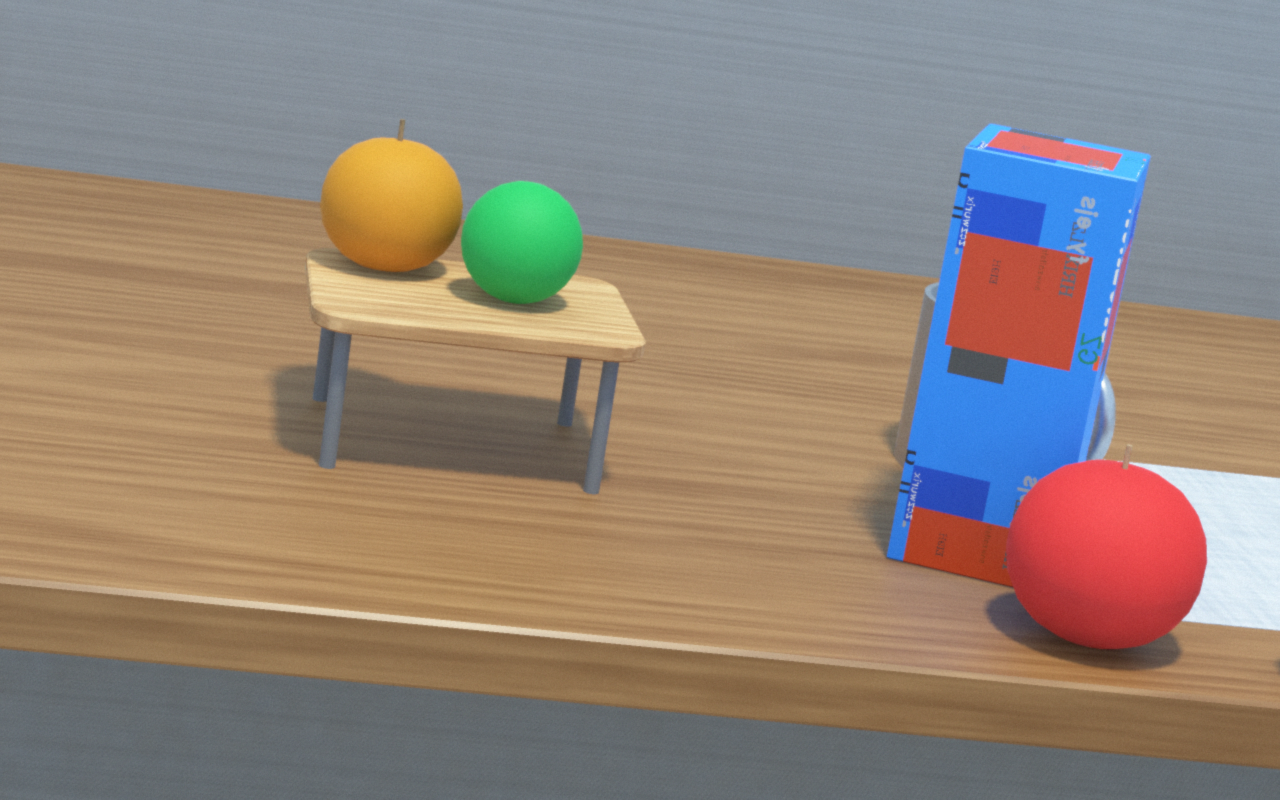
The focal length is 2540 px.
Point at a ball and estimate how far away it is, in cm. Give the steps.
Position in the image: (521, 242)
Edges: (522, 181), (522, 303)
Size in the image = 303 − 181 = 122 px
Physical size ≈ 5.6 cm
Depth = focal length × physical size ÷ size in the image = 2540 × 5.6 ÷ 122 = 116.6 cm
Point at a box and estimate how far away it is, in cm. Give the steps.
Position in the image: (1014, 340)
Edges: (967, 576), (1060, 137)
Size in the image = √((1060 − 967)² + (576 − 137)²) = 449 px
Physical size ≈ 20.0 cm
Depth = focal length × physical size ÷ size in the image = 2540 × 20.0 ÷ 449 = 113.1 cm
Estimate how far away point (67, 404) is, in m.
1.18
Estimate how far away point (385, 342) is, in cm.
136.2
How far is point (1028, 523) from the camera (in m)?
1.06
